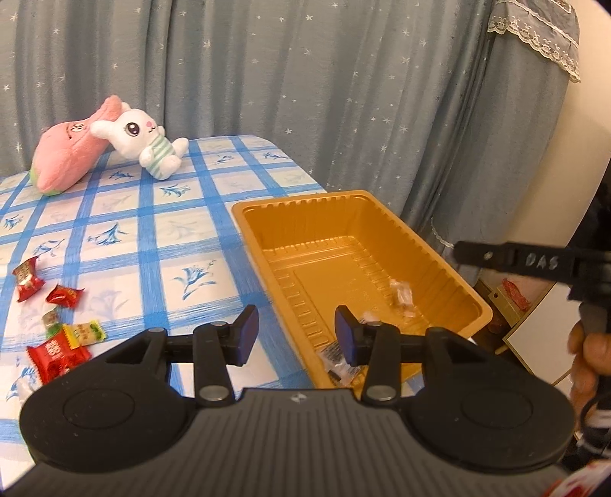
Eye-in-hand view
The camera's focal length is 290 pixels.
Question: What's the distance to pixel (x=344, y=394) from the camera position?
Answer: 6.0 centimetres

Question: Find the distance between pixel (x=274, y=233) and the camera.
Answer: 38.1 centimetres

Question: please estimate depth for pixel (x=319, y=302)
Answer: 33.0 centimetres

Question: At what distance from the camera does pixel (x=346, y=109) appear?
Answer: 94.9 centimetres

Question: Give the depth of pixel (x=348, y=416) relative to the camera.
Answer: 5.3 centimetres

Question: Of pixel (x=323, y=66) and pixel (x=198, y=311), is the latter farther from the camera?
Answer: No

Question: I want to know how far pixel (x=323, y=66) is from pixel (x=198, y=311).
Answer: 76.4 centimetres

